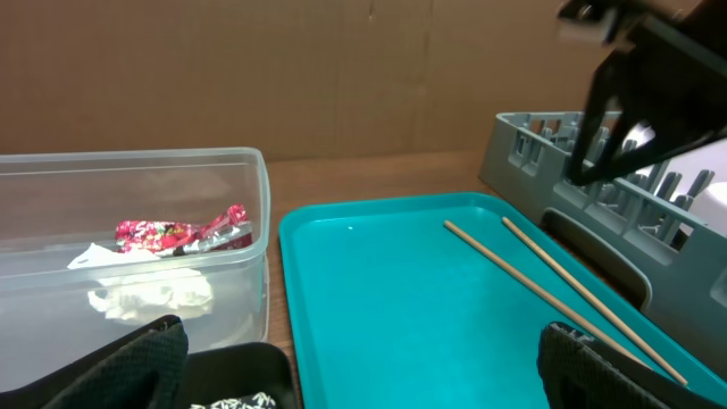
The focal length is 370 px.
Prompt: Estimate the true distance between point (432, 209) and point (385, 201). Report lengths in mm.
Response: 66 millimeters

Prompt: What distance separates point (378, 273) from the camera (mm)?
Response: 374 millimeters

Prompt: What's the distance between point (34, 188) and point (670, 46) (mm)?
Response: 493 millimeters

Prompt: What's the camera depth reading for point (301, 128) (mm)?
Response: 591 millimeters

